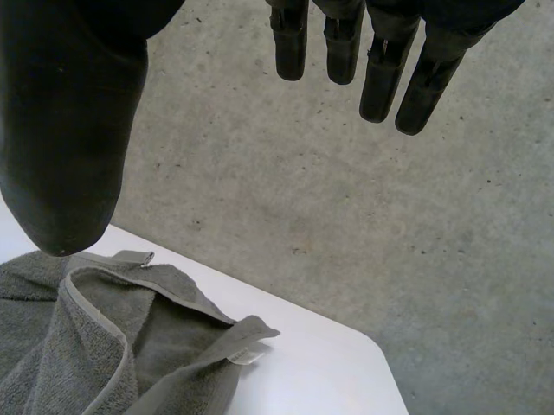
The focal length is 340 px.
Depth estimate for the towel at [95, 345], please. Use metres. 0.287 m, roughly.
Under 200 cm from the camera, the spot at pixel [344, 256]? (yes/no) yes
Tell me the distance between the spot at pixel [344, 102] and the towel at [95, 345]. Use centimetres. Roughly 52.8 cm in a straight line.
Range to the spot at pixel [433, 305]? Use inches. Maybe 27.3 in.
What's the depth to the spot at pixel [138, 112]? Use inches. It's about 25.2 in away.
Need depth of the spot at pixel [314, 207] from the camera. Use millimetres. I'd say 661 mm.
